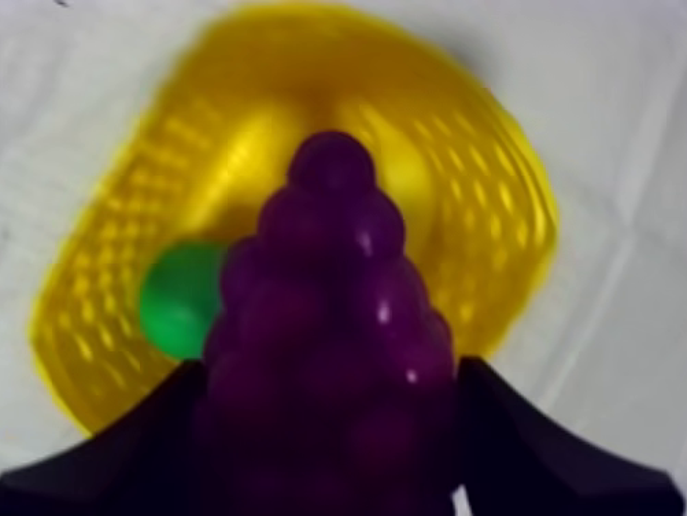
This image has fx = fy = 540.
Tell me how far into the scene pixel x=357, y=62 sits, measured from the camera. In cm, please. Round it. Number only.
23

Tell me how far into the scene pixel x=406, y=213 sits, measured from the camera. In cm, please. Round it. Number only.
28

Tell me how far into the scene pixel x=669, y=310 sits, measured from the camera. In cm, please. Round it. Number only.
34

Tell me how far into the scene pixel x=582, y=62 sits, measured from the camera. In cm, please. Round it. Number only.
30

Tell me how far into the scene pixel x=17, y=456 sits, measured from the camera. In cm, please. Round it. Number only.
30

